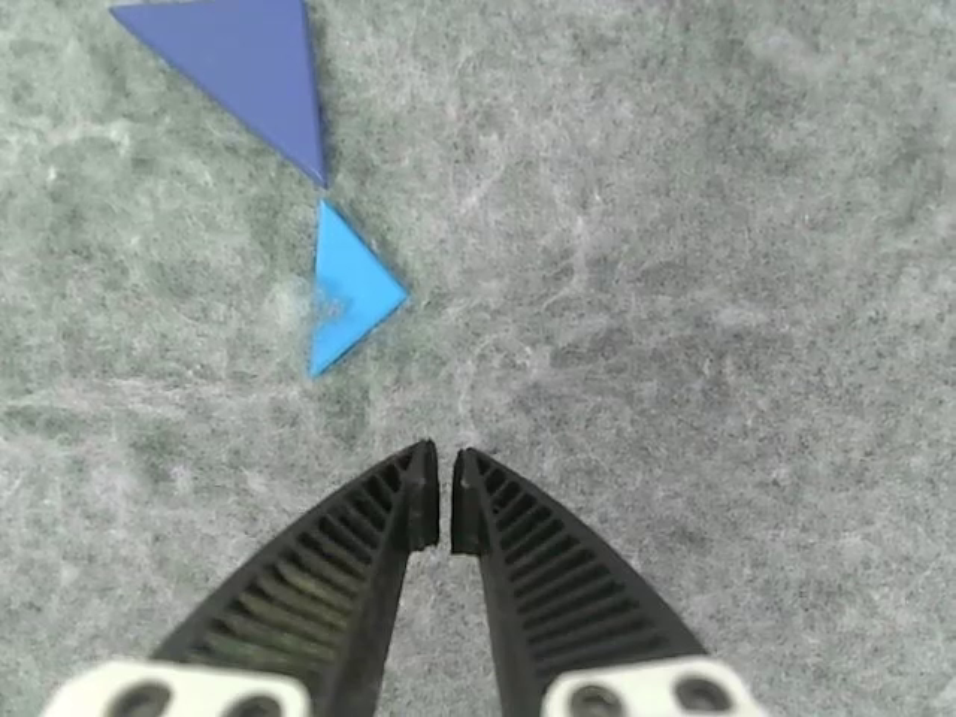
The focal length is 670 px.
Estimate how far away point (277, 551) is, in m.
0.097
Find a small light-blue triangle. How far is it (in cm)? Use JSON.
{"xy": [347, 299], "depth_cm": 18.2}
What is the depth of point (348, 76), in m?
0.185
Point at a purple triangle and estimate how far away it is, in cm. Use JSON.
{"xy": [247, 61], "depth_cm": 17.5}
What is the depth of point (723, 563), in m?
0.202
